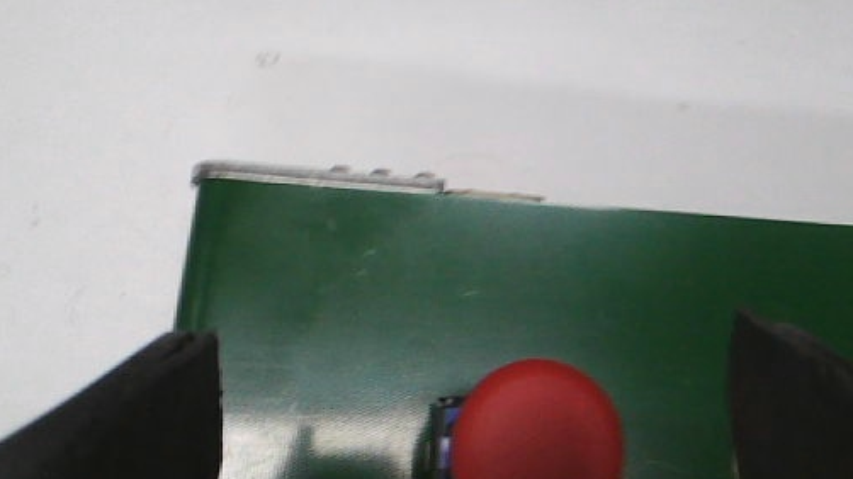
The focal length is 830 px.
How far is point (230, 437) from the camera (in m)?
0.238
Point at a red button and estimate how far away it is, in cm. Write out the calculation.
Position in the image: (537, 435)
Opposite edges: (452, 451), (622, 451)
Size in pixels = 622 − 452 = 170 px
Actual size ≈ 3.6 cm
Depth = focal length × actual size / size in pixels = 830 × 3.6 / 170 = 17.6 cm
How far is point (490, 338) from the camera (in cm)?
25.4
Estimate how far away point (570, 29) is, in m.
0.365
